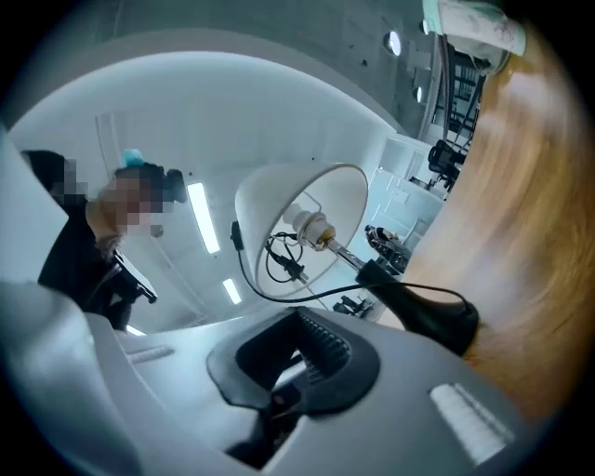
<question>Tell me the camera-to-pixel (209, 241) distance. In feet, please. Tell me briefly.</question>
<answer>That's 8.1 ft.</answer>
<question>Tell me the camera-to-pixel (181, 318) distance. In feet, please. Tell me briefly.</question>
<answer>That's 10.1 ft.</answer>
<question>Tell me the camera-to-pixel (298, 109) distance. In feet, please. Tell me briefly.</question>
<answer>That's 7.5 ft.</answer>
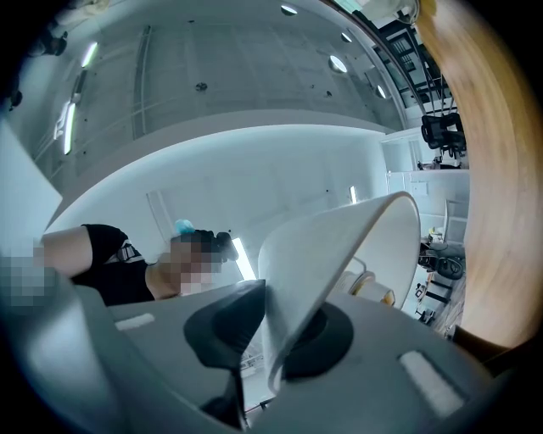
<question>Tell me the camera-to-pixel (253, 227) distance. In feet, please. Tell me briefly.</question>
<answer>That's 8.9 ft.</answer>
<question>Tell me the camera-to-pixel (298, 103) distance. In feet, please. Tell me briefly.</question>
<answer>That's 8.7 ft.</answer>
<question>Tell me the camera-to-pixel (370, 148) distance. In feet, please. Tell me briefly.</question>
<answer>That's 9.3 ft.</answer>
